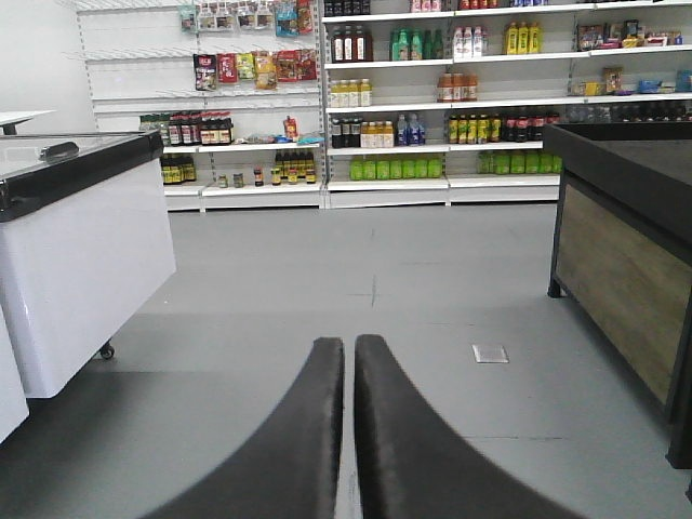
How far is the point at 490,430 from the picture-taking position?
153.9 cm

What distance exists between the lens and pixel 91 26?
4.015 m

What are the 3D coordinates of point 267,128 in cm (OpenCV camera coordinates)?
(-58.6, -88.3, 415.5)

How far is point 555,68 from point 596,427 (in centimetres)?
307.9

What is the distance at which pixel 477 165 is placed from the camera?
406.5 centimetres

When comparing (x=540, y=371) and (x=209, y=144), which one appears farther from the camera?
(x=209, y=144)

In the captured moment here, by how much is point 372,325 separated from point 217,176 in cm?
250.0

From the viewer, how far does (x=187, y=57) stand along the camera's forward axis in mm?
4037

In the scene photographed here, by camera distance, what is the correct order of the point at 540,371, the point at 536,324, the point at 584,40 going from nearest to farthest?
the point at 540,371 < the point at 536,324 < the point at 584,40

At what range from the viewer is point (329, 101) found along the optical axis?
3.840m

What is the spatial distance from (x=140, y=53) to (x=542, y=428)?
380.6cm

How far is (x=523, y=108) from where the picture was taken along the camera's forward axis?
390.6 cm

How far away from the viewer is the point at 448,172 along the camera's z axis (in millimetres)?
4096

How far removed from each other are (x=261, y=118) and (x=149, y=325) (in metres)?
2.282

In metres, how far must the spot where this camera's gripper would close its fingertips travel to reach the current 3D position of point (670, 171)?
1.390

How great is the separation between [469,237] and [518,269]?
54.3 cm

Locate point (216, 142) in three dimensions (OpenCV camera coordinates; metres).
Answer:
(-0.924, -0.729, 3.920)

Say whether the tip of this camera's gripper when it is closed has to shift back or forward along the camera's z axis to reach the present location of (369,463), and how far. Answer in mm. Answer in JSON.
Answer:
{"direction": "back", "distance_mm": 35}

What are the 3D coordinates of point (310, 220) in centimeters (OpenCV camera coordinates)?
(-22.2, -14.9, 366.6)

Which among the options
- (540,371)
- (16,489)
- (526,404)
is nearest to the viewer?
(16,489)

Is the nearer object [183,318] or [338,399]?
[338,399]

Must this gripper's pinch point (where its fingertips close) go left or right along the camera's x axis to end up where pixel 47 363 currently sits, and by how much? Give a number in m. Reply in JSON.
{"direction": "left", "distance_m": 0.668}

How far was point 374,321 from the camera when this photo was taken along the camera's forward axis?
2.206 meters

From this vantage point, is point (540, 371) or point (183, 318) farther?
point (183, 318)

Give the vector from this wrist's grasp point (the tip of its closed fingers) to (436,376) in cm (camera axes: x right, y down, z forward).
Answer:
(31.4, 42.6, 168.5)

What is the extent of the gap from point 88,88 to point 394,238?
2.705 meters

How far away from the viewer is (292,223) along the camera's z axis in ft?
11.919
